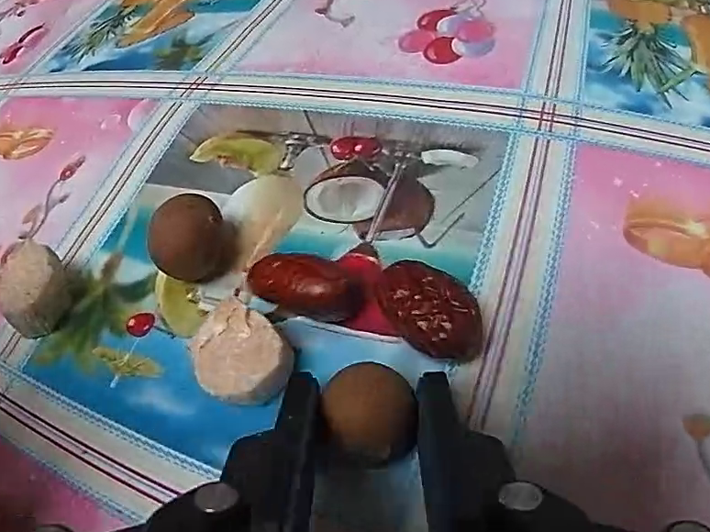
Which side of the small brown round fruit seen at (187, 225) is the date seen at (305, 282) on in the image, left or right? Right.
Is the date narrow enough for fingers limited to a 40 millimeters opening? Yes.
